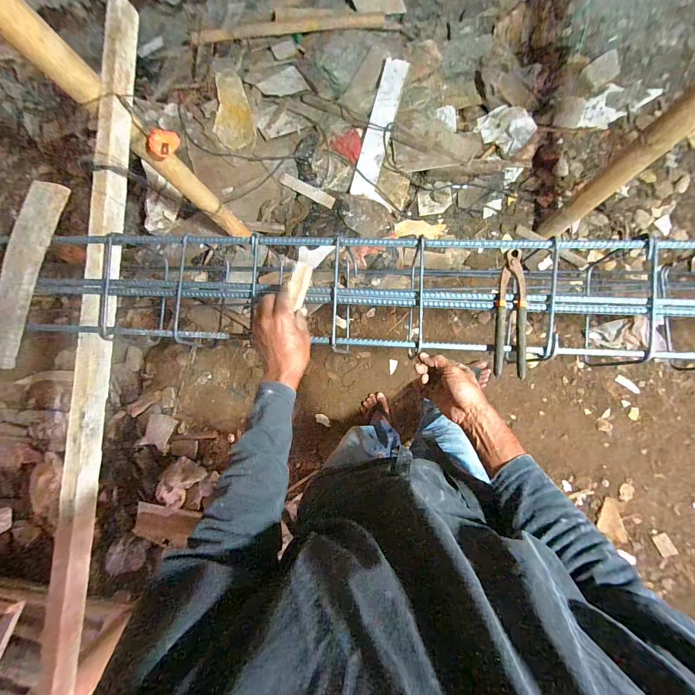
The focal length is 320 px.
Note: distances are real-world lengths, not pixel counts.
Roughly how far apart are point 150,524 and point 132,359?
75.1 centimetres

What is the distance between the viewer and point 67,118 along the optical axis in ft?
5.26

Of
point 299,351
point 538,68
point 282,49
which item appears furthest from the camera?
point 282,49

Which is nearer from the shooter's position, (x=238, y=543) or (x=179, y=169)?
(x=238, y=543)

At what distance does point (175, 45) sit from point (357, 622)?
7.645 ft

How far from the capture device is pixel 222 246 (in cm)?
148.7

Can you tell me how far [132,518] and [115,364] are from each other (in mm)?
714

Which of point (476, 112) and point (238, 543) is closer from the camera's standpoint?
point (238, 543)

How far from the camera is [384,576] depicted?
26.9 cm

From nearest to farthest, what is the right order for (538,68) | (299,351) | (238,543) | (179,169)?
(238,543), (299,351), (179,169), (538,68)

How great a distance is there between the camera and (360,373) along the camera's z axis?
1.37 m

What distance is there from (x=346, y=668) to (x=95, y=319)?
2.351 feet

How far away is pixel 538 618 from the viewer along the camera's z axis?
0.22 metres

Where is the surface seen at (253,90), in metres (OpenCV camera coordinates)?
(-0.392, -1.076, 1.330)

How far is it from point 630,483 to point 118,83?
1.86 m

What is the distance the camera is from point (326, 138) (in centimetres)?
132.6

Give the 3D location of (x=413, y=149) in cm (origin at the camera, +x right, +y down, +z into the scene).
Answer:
(28.1, -84.4, 135.3)

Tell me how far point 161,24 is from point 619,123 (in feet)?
6.93

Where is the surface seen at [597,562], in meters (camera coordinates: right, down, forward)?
(0.264, 0.226, 0.335)

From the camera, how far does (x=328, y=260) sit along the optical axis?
4.511 ft

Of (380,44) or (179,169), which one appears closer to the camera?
(179,169)

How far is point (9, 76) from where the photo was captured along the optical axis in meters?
1.67

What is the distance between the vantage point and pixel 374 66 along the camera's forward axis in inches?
52.82
